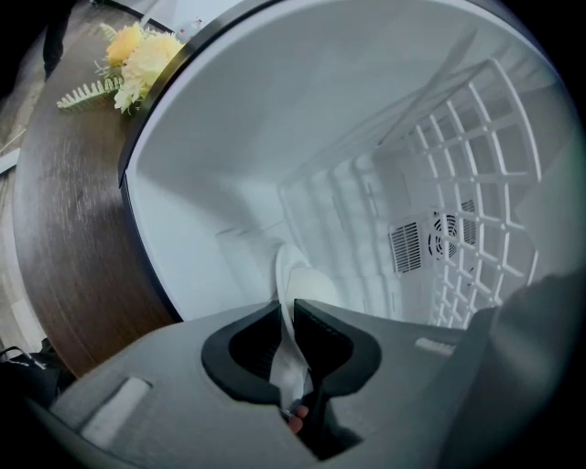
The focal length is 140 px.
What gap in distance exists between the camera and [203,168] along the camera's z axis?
0.248 feet

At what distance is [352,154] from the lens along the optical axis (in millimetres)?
174

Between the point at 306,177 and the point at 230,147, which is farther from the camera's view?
the point at 306,177

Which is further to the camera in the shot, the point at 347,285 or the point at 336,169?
the point at 347,285

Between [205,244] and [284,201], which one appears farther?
[284,201]

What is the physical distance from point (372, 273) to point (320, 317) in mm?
203

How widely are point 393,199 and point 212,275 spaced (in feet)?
0.831

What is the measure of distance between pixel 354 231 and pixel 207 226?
0.212 m

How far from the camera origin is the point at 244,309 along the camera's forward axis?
0.088 m

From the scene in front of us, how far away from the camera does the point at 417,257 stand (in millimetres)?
197

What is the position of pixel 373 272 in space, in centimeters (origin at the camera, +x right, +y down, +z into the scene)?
(15.0, 7.2, 22.8)

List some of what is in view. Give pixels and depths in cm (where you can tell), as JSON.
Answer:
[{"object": "white plate", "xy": [294, 276]}, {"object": "fridge", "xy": [228, 137], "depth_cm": 6.2}, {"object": "white wire shelf", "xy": [476, 183]}]

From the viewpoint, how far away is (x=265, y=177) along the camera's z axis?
0.145m

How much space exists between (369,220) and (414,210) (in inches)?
3.18

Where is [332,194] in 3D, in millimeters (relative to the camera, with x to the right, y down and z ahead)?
(67, -63, 214)

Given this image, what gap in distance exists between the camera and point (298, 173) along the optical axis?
7.49 inches

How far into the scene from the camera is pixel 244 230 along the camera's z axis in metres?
0.114

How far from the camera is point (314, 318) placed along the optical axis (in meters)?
0.079
